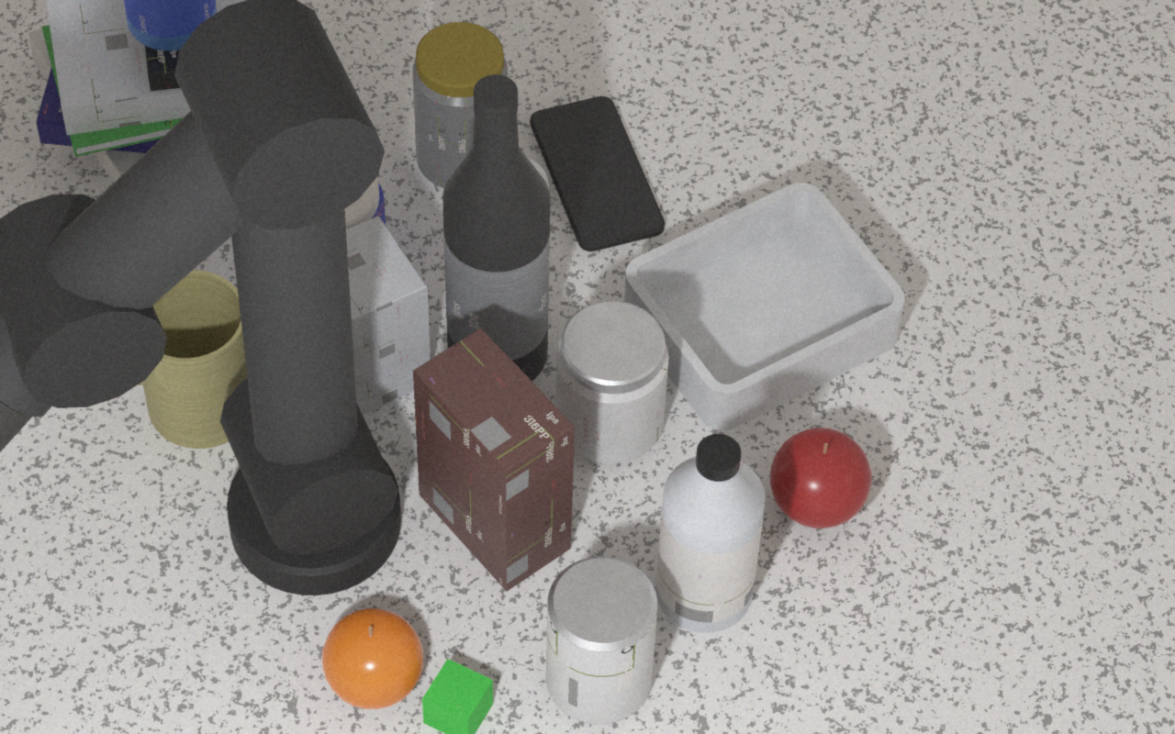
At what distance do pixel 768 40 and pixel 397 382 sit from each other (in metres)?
0.465

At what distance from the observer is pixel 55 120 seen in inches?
86.17

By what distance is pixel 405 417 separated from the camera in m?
2.106

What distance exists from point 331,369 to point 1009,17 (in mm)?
780

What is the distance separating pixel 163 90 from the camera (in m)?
2.156

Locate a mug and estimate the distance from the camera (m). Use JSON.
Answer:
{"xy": [201, 381], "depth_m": 2.018}

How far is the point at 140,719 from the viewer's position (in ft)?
6.419

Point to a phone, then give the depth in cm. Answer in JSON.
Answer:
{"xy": [597, 173], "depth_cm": 223.5}

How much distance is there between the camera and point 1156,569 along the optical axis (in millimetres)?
2044

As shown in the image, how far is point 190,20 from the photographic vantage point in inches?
83.96

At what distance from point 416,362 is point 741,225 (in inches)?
10.93

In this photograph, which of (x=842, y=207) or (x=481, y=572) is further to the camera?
(x=842, y=207)

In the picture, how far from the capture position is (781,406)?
2.120 m

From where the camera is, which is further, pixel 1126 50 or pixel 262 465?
pixel 1126 50

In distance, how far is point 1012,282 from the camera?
2.192m

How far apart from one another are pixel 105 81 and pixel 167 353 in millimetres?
223

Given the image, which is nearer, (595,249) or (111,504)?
(111,504)

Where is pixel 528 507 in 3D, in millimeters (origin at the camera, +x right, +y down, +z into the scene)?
(-41, 97, 1951)

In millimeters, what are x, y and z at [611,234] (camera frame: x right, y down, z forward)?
(19, -103, 2200)
